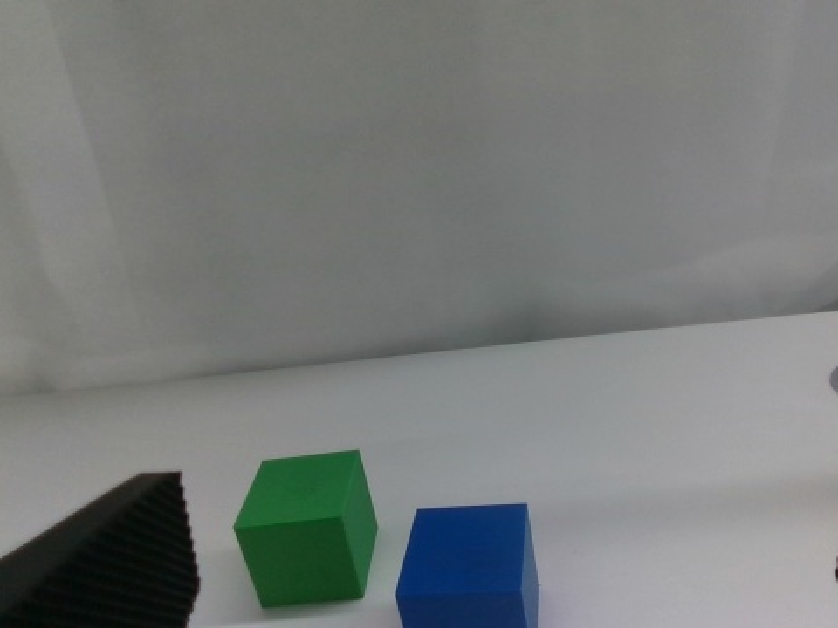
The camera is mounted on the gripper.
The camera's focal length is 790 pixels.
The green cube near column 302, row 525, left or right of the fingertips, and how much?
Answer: Left 3.6 in
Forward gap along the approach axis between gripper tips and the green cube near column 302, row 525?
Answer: Approximately 7.9 in
